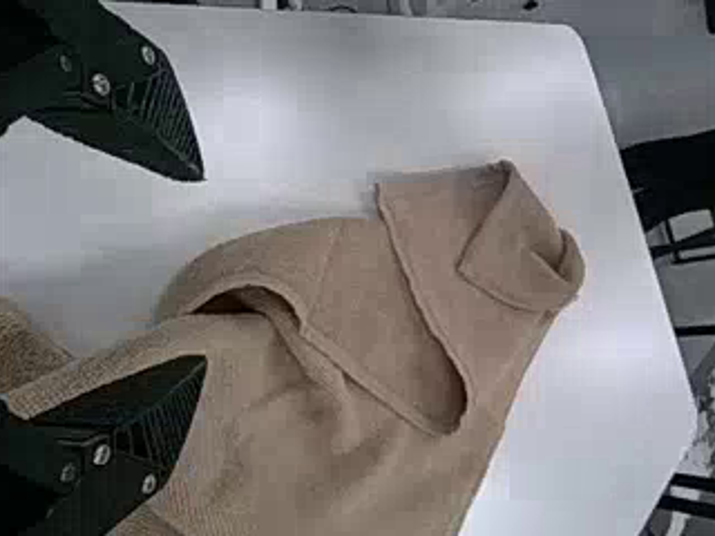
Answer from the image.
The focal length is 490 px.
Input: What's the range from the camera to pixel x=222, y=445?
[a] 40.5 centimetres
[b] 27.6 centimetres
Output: b
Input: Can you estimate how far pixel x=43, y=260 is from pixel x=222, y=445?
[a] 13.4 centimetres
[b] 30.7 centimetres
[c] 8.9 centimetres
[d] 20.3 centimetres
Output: a
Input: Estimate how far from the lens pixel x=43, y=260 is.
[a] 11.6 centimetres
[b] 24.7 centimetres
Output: b
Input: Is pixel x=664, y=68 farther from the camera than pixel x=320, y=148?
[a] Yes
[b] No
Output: a
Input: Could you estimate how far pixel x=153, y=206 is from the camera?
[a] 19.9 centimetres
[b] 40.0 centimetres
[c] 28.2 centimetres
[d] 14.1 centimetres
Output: c
